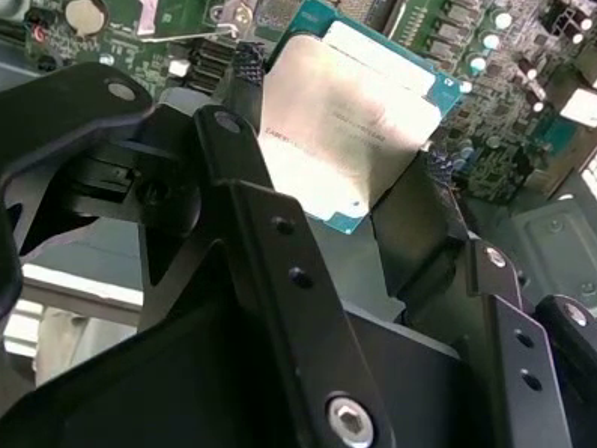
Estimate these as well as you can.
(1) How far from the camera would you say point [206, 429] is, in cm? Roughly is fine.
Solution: roughly 6 cm
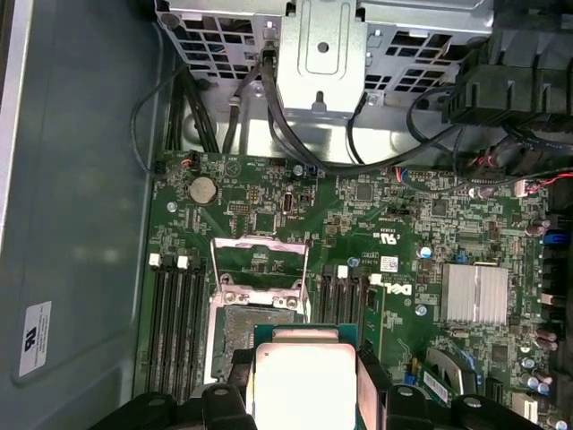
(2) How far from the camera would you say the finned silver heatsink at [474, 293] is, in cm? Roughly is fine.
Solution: roughly 26 cm
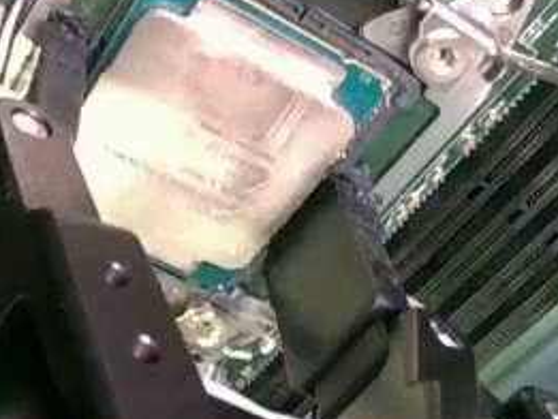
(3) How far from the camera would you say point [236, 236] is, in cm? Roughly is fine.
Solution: roughly 15 cm
